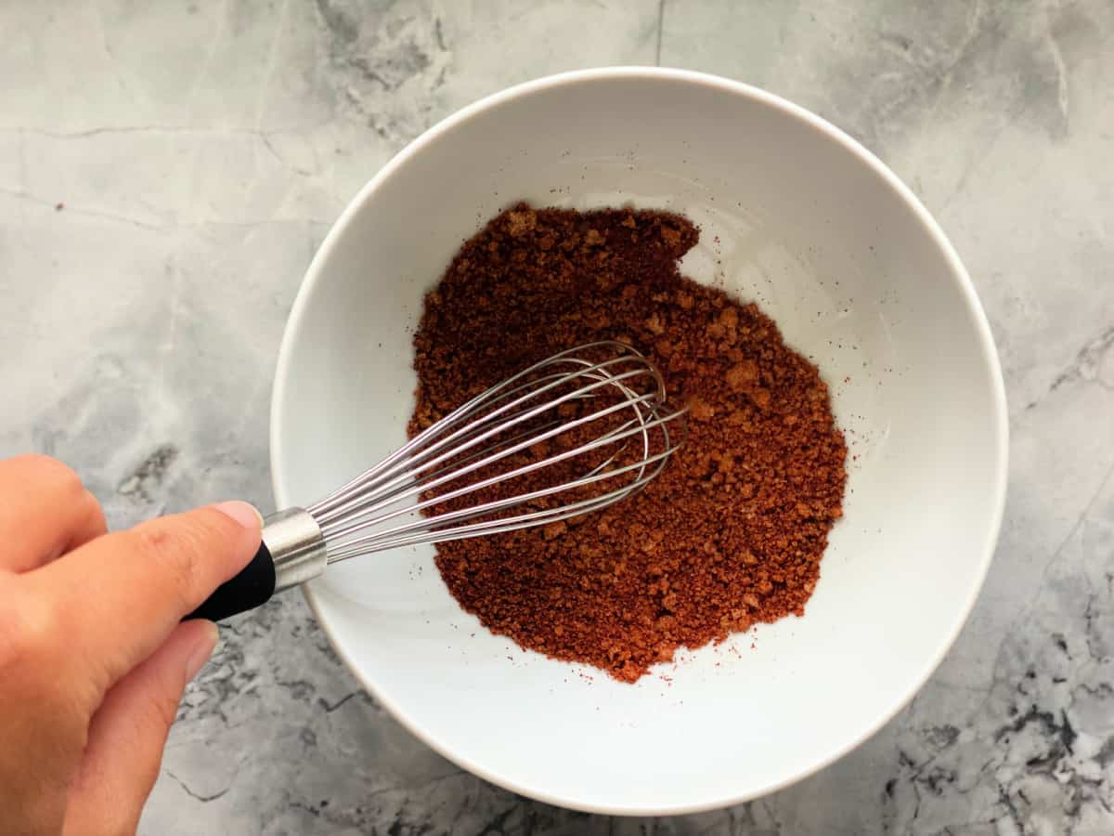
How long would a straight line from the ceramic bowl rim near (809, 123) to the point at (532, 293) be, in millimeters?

96 millimeters

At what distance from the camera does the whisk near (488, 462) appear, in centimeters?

38.1 centimeters

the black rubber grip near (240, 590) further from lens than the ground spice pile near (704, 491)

no

